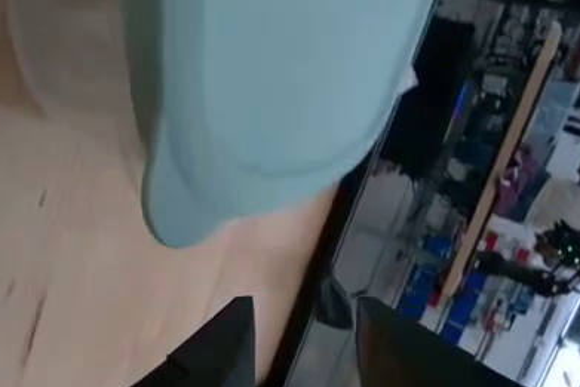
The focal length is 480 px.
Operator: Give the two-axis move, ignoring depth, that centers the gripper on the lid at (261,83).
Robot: 1.2 cm to the left and 4.8 cm up, then it's aligned.
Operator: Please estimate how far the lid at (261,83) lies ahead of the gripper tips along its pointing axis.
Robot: Close to 4.1 cm.
